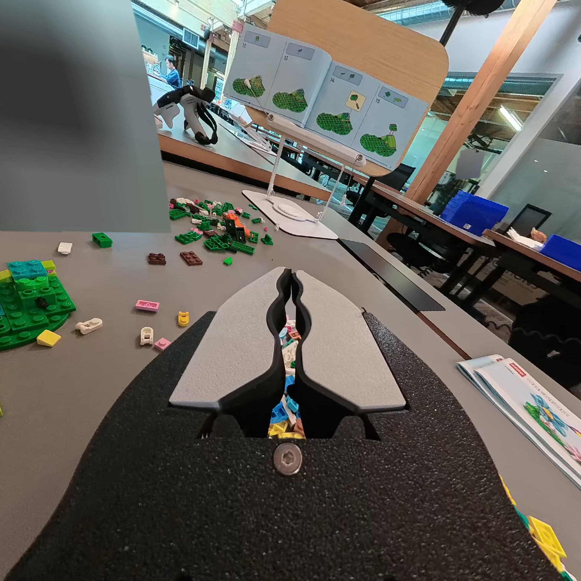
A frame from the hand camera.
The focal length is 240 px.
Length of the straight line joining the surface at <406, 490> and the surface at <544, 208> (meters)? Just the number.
4.229
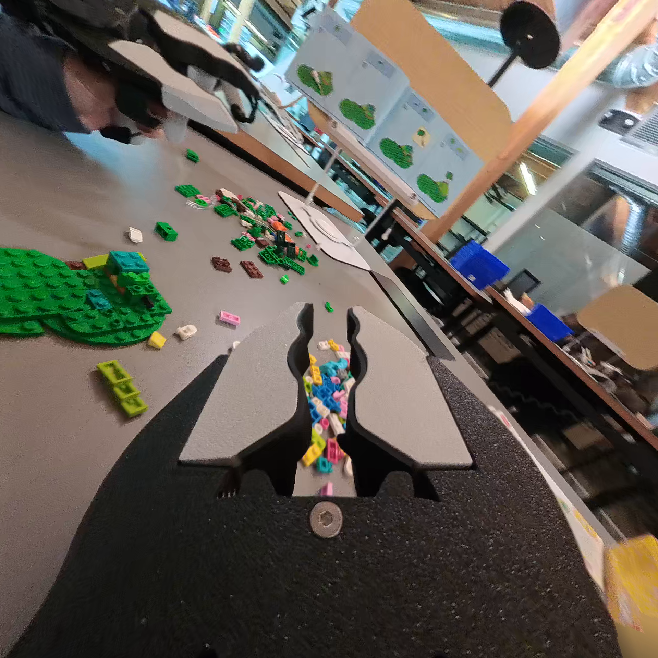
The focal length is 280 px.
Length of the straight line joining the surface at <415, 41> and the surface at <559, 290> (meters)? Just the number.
3.831
